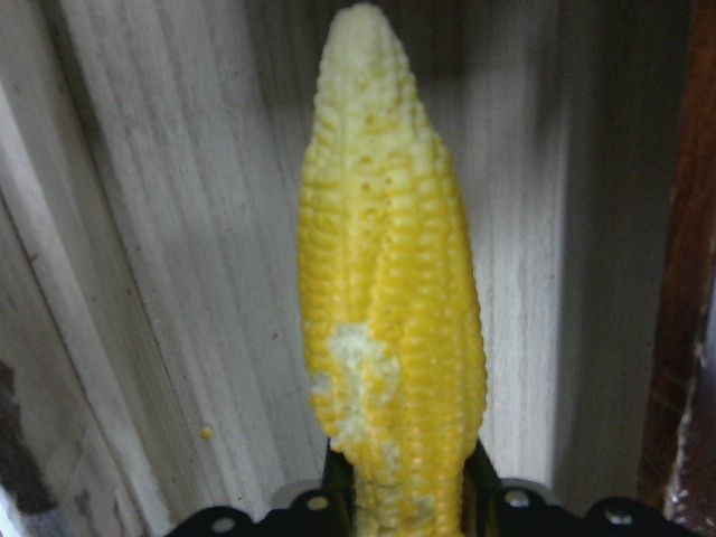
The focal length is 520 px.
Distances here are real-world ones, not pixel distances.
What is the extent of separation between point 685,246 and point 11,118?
175 millimetres

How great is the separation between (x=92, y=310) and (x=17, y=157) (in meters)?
0.049

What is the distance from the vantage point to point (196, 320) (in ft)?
0.660

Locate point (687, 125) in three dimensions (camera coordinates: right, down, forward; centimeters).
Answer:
(7.6, -3.4, 12.0)

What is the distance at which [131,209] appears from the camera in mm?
181

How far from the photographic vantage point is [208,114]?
0.569ft

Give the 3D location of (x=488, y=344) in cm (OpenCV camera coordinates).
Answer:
(5.5, 3.2, 22.6)

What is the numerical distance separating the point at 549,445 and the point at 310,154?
0.673 ft

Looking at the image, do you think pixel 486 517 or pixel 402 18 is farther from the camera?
pixel 402 18

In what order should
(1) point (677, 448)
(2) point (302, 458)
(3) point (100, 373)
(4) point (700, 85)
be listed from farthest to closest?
(2) point (302, 458), (3) point (100, 373), (1) point (677, 448), (4) point (700, 85)

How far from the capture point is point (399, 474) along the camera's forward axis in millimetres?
127

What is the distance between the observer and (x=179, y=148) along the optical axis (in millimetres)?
176

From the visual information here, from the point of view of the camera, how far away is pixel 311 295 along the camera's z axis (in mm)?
122

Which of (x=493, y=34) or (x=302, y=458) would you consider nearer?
(x=493, y=34)

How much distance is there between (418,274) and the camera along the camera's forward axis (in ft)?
0.380

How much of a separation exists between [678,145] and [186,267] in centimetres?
15.9

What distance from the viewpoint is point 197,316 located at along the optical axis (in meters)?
0.201
